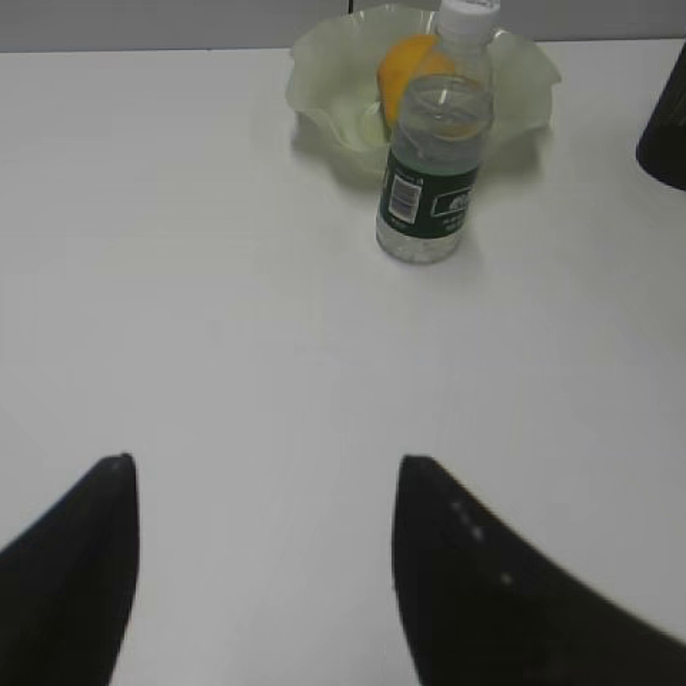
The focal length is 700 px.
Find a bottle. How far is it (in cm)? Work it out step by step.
Pixel: (440, 135)
Edge pixels: (398, 116), (487, 140)
Size in pixels = √((487 - 398)² + (140 - 116)²) = 92 px
True size ≈ 5.4 cm
Depth = focal length × true size / size in pixels = 700 × 5.4 / 92 = 41.1 cm
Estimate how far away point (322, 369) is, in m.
0.425
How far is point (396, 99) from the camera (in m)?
0.549
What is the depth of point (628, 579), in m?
0.338
